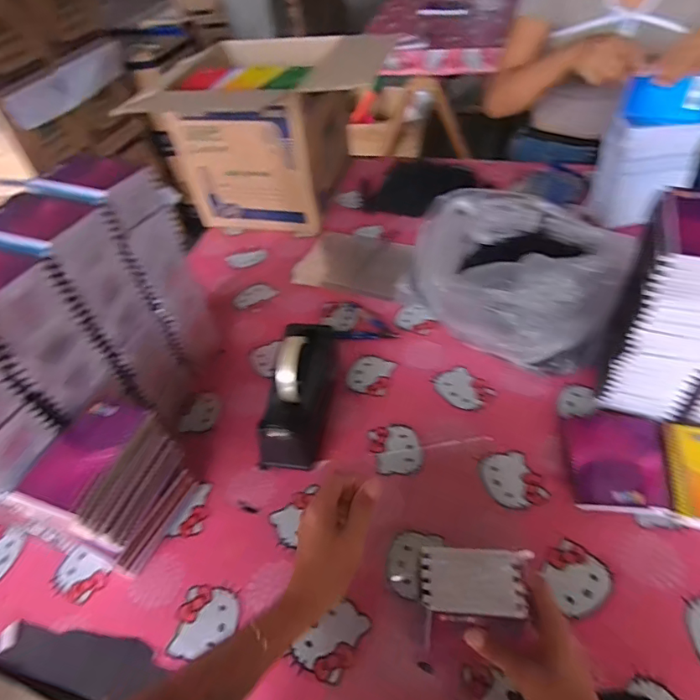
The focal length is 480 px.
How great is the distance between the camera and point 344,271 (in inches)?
42.14

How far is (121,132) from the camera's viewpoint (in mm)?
2153

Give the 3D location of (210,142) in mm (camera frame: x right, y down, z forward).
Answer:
(-301, -451, 1041)

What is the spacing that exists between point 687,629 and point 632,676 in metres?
0.086

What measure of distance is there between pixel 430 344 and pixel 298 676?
51.9cm

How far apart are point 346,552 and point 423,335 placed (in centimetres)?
47.0

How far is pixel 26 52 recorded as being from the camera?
1692mm

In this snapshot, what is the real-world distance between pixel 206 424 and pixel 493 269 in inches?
19.80

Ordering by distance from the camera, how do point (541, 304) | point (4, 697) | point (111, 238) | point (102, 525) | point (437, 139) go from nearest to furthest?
1. point (102, 525)
2. point (111, 238)
3. point (541, 304)
4. point (4, 697)
5. point (437, 139)

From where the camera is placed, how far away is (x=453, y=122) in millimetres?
2260

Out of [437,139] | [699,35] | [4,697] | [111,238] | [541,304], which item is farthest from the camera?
[437,139]

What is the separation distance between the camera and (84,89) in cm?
193.0

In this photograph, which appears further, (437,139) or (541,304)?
(437,139)

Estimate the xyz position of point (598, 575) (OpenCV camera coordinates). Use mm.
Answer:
(284, 258, 550)

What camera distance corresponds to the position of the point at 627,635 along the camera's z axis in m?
0.508

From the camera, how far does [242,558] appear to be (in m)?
0.610

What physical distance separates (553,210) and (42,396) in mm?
845

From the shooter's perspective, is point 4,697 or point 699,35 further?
point 4,697

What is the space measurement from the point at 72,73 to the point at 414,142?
60.52 inches

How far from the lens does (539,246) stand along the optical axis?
0.824m

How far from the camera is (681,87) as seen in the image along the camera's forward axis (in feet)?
2.775

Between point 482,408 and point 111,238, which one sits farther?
point 482,408

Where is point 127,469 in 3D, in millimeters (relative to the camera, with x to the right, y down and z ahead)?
(-253, 136, 545)
